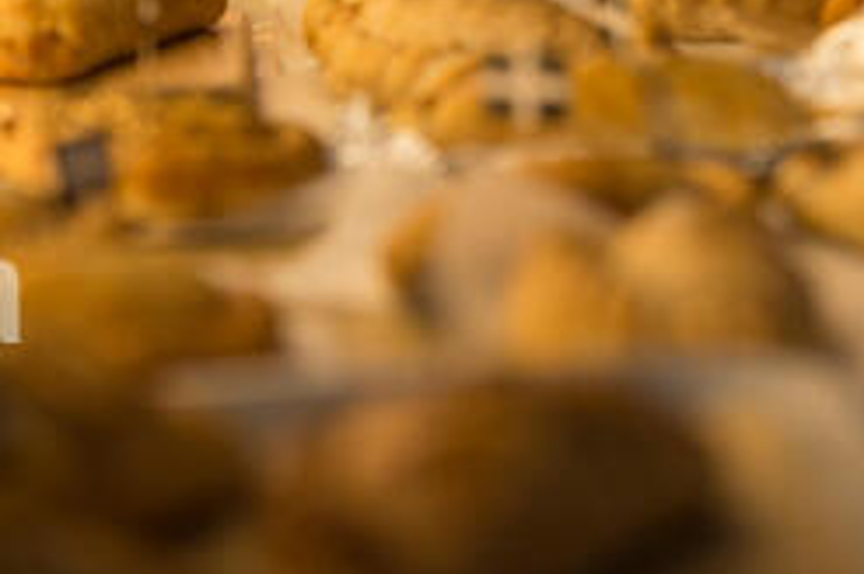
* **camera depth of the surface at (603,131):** 132 cm
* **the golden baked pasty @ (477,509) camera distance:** 103 cm
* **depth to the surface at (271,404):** 110 cm
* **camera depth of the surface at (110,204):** 127 cm
